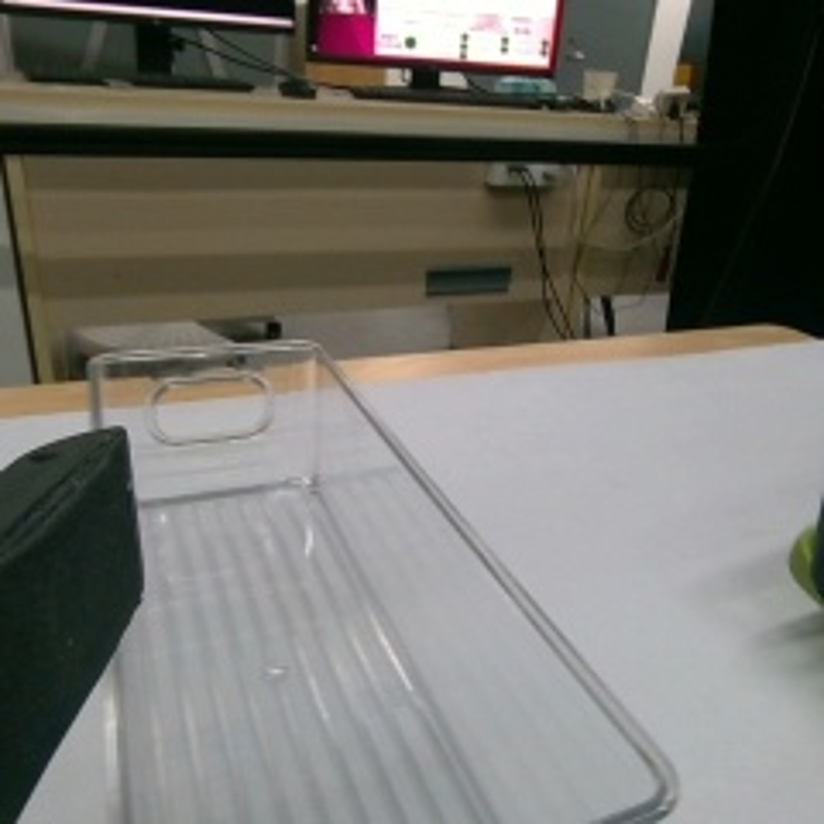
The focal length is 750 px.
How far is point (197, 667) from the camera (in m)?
0.26
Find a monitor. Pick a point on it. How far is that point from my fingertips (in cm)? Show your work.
Where the fingertips would meet: at (464, 460), depth ~ 11.4 cm
Monitor: at (430, 39), depth ~ 176.5 cm
Forward = object depth - fingertip depth = 176.5 - 11.4 = 165.1 cm
Right of the fingertips ~ 6.2 cm
Down from the fingertips ~ -89.1 cm
Distance = sqrt(forward**2 + right**2 + down**2) = sqrt(165.1**2 + 6.2**2 + (-89.1)**2) = 187.7 cm
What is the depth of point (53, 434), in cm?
40.1
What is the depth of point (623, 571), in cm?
32.4
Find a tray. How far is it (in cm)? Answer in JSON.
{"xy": [355, 684], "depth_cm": 25.2}
